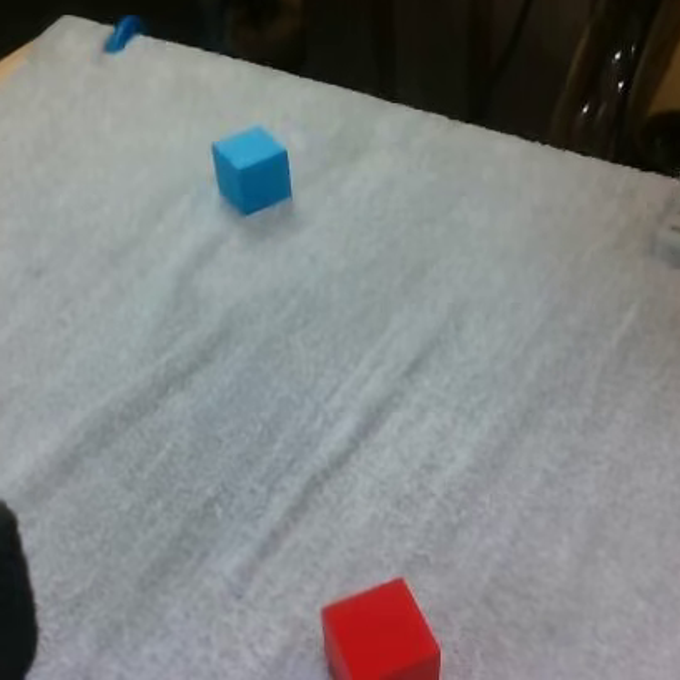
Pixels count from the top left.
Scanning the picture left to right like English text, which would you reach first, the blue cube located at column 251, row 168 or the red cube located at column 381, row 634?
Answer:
the blue cube
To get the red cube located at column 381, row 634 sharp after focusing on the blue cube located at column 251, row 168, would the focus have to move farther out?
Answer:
no
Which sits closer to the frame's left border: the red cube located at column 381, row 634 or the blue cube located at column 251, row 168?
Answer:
the blue cube
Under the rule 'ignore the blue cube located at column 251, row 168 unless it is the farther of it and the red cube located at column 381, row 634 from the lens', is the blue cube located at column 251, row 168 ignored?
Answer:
no
